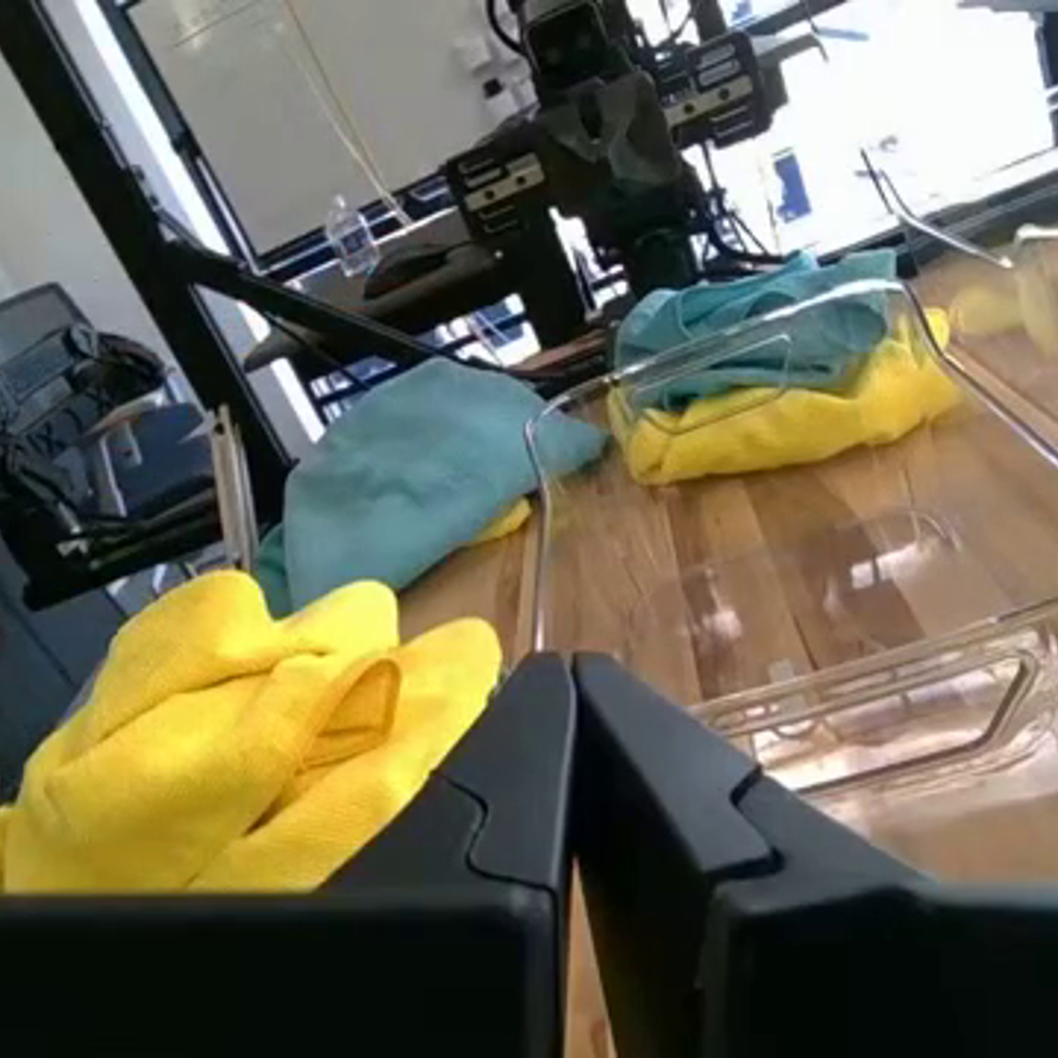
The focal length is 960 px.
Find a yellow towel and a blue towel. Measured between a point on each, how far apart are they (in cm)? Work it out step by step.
Yellow towel: at (742, 430), depth ≈ 51.5 cm
Blue towel: at (812, 362), depth ≈ 51.1 cm
Gap across the image ≈ 5.2 cm
Depth gap = 51.5 − 51.1 = 0.4 cm
Straight-line distance = √(gap across the image² + depth gap²) = √(5.2² + 0.4²) = 5.2 cm
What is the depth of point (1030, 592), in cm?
35.9
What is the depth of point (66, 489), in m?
0.884
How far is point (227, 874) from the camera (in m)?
0.323
